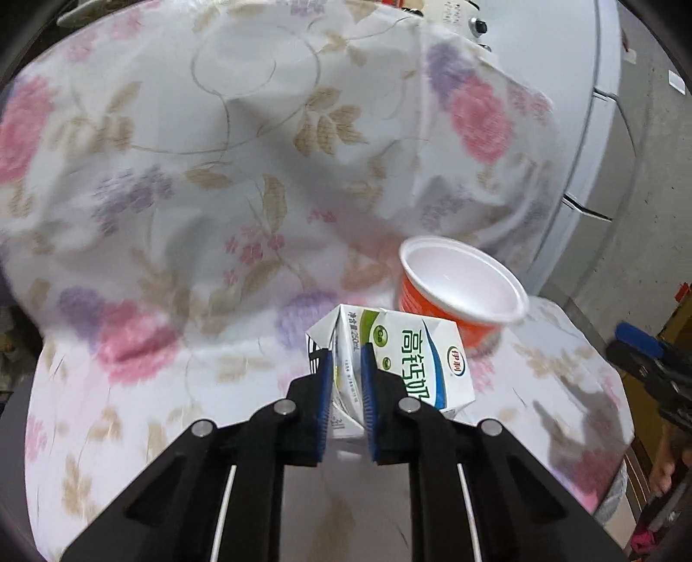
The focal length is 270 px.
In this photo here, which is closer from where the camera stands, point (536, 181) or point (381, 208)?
point (381, 208)

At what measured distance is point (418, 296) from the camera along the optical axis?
23.1cm

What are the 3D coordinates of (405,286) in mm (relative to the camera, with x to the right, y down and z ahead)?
(58, -5, 250)

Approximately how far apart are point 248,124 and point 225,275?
0.409ft

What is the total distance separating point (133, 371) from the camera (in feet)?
0.63

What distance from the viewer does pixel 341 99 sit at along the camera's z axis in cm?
17.1

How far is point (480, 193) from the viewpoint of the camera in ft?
0.91

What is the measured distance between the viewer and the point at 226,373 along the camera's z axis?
0.21 m

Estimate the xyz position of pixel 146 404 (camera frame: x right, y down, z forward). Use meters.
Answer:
(-0.176, 0.100, 0.171)

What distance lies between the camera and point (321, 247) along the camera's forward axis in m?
0.25

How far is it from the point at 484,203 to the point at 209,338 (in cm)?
35.0

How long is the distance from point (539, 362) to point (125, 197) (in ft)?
1.48

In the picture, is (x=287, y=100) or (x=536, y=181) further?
(x=536, y=181)

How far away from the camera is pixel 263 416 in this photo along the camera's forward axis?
0.221ft

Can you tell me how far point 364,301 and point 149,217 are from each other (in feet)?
0.79

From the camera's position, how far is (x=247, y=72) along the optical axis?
5.15 inches

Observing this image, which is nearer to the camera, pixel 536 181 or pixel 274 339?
pixel 274 339
